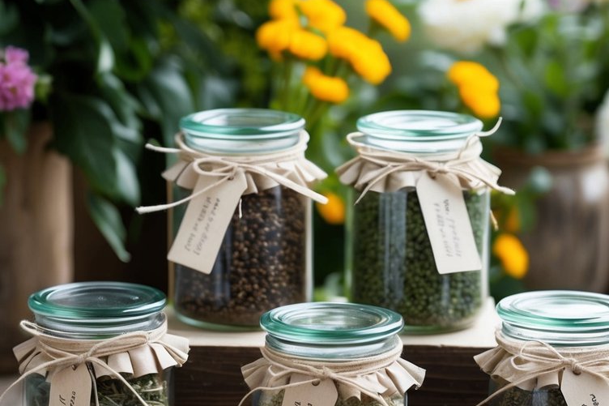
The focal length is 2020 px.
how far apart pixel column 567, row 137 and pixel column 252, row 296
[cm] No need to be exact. 40 cm
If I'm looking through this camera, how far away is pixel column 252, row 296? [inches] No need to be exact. 41 in
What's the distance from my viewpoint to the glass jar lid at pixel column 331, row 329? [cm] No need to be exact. 94 cm
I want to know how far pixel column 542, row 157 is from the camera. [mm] 1330 mm
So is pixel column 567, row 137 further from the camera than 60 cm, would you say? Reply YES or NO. YES
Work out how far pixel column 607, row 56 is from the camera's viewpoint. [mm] 1385 mm
